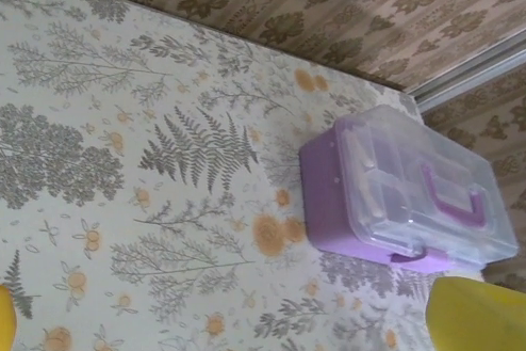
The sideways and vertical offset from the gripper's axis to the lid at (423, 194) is 22.1cm right and 16.2cm down.
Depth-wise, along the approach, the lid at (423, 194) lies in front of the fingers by 30.5cm.
